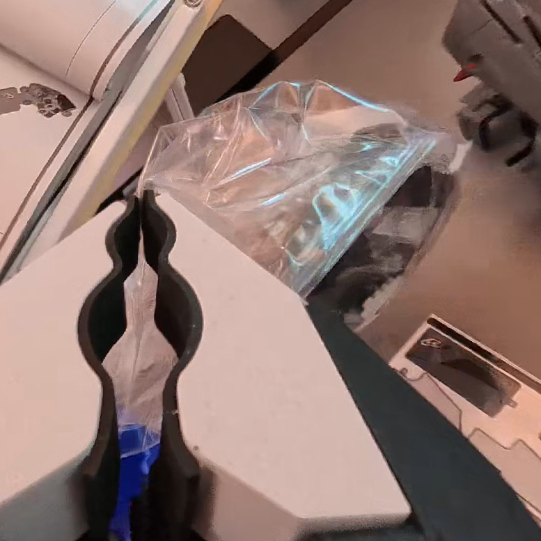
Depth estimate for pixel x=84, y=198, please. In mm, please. Along the camera's viewing axis, pixel x=84, y=198 is 287 mm out.
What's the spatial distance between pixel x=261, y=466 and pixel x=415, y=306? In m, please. Between pixel x=261, y=466 and pixel x=415, y=306, the distance is 0.321 m.
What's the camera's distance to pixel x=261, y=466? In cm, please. The z-distance from the camera to pixel x=261, y=466 is 7.1 cm.
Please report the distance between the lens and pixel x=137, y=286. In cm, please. Pixel x=137, y=286 is at a depth of 15.7 cm.
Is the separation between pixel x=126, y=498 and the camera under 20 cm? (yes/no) No
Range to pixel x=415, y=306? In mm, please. Pixel x=415, y=306 lies at roughly 381 mm from the camera.
